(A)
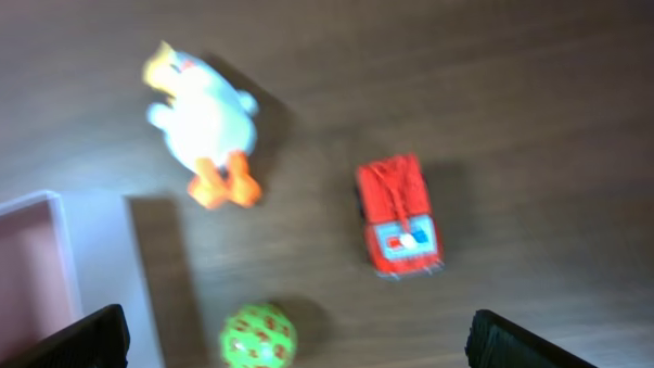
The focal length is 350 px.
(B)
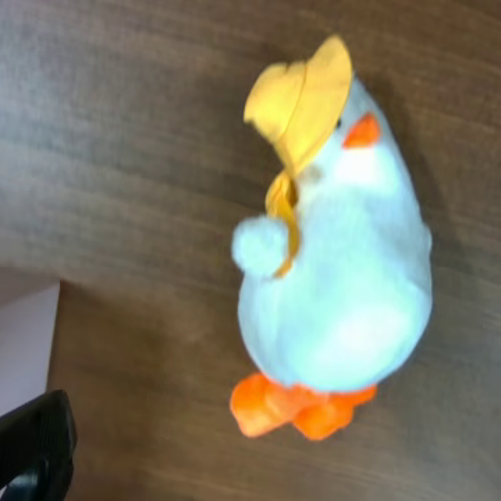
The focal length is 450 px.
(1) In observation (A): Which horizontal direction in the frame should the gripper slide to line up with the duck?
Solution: left
